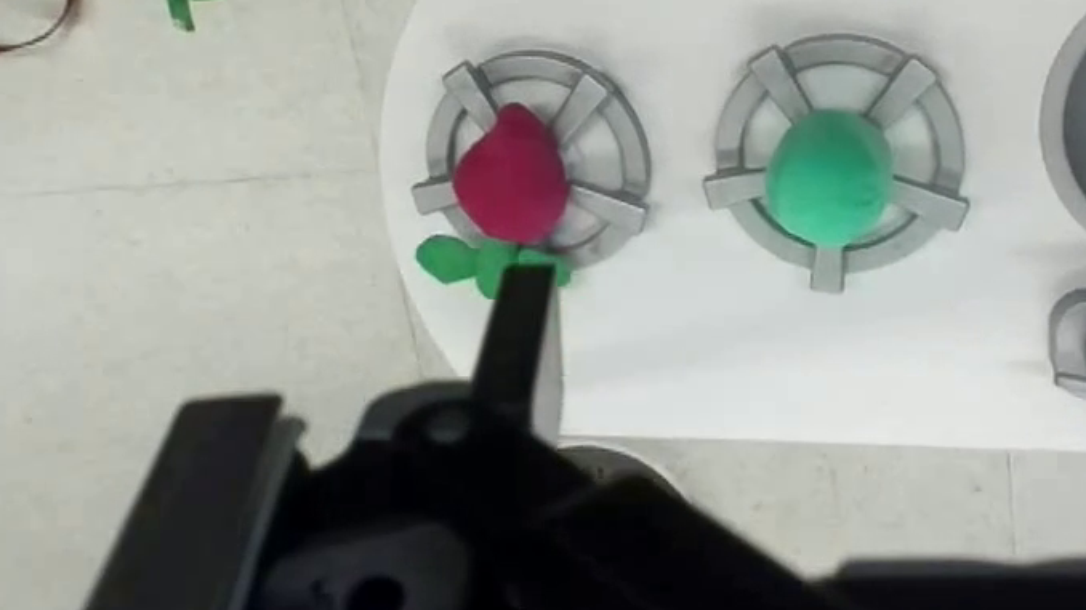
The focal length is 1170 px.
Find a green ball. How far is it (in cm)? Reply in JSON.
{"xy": [833, 157], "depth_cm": 58.3}
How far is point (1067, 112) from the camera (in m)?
0.617
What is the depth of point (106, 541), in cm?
149.8
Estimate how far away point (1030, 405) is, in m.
0.678
